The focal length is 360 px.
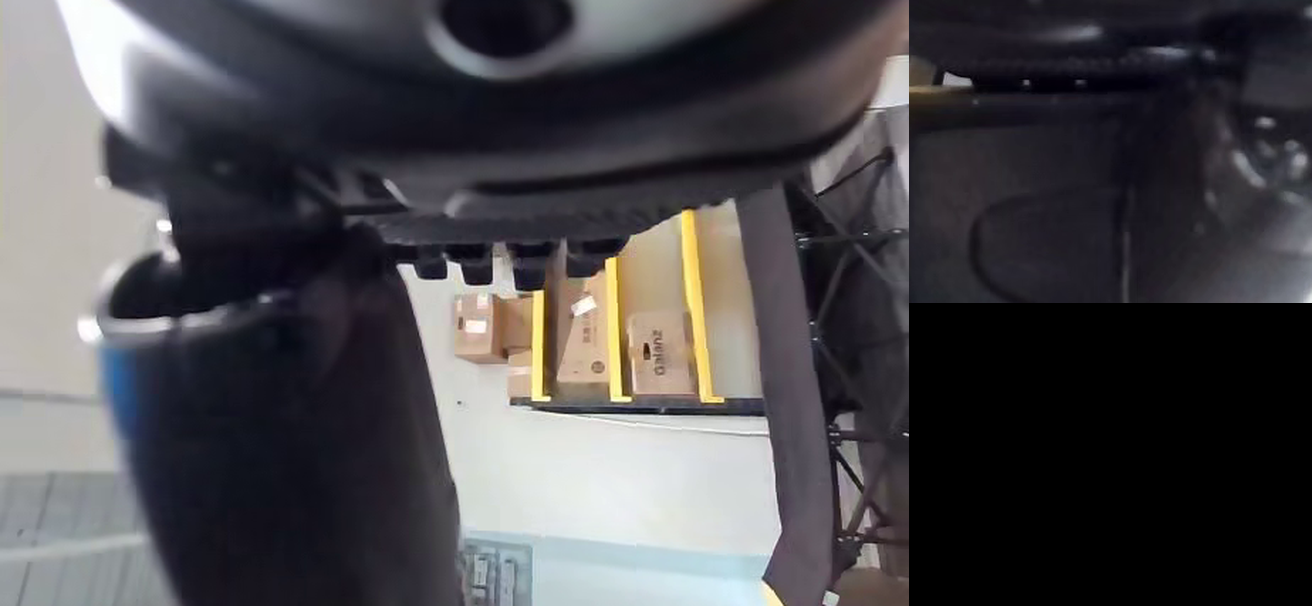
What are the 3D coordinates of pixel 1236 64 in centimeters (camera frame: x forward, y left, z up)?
(6.2, -2.0, 1.4)

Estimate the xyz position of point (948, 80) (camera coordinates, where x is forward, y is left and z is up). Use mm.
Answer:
(107, 48, 21)

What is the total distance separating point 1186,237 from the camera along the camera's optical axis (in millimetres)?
65

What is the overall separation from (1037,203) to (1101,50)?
0.035 m

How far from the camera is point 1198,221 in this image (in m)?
0.063

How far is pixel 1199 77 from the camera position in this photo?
65mm

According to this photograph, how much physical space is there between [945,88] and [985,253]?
0.127ft

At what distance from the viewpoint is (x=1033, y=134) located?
0.078 m

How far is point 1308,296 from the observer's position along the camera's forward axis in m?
0.064

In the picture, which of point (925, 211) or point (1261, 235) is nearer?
point (1261, 235)

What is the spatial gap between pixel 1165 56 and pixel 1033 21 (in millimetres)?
25

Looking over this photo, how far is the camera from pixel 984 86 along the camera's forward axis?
0.081 metres

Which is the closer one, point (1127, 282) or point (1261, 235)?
point (1261, 235)

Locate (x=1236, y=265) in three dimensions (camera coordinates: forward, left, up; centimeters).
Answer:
(6.4, -2.1, -1.9)

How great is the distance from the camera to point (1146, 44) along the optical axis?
0.072 meters

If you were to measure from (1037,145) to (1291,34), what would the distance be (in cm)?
5.0

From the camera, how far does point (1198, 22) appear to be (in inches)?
2.53

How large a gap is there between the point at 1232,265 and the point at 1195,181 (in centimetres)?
1.6

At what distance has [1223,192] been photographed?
0.193 feet
